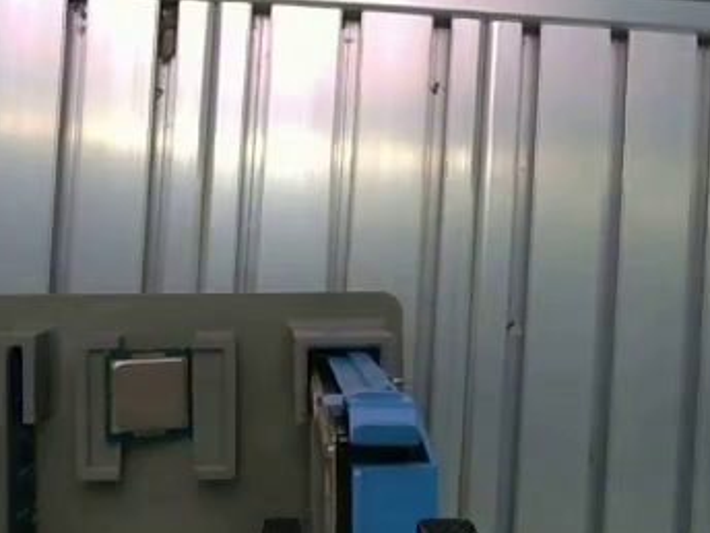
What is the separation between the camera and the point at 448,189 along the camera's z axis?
14.25 inches

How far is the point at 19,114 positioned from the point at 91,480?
15.8cm

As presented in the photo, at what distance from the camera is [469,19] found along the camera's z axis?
1.182 ft

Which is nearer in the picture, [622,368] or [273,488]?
[273,488]

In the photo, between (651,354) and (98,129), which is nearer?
(98,129)

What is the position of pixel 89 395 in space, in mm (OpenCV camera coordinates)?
(-109, 53, 332)

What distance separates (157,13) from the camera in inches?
13.75

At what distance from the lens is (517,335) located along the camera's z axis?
1.212ft

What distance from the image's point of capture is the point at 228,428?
13.25 inches

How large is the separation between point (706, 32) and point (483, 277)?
5.87 inches

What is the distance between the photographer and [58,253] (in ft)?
1.144

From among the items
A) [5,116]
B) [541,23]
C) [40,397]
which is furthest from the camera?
[541,23]

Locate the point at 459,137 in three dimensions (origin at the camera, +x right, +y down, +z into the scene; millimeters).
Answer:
(45, -57, 362)

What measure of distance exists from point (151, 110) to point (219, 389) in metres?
0.123

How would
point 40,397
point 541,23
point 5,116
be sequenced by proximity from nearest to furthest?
point 40,397 < point 5,116 < point 541,23

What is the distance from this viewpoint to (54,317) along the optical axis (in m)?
0.338

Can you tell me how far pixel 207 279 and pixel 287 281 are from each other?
3.5 cm

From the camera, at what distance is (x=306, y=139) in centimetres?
35.5

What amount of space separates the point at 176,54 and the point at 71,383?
0.483 ft

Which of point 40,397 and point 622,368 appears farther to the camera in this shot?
point 622,368

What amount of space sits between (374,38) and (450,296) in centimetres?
11.8

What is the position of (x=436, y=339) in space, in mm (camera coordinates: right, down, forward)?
(35, 32, 362)

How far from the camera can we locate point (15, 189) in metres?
0.344
